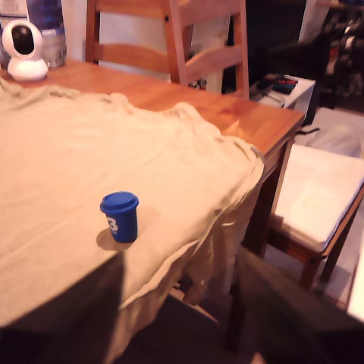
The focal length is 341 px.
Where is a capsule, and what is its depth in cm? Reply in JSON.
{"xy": [120, 216], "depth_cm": 30.7}
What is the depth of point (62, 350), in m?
0.07
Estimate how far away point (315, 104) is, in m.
2.41
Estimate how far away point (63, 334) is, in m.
0.08
